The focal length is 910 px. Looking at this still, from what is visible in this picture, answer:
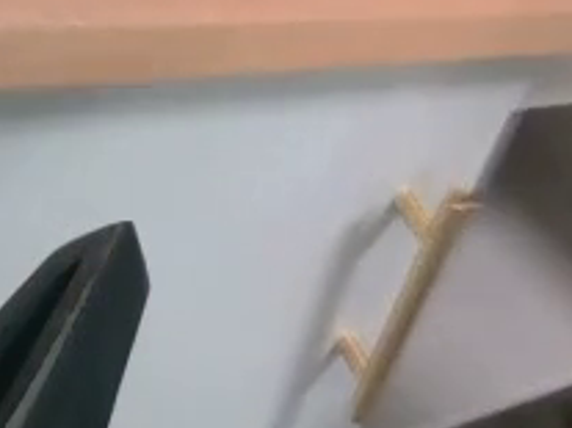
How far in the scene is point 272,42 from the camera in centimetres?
24.5

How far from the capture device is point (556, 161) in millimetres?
893

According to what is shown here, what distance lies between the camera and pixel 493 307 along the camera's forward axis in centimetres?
72.5

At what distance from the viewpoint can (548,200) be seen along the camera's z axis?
850 millimetres

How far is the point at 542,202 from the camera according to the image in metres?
0.85

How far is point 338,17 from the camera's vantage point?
0.25 m
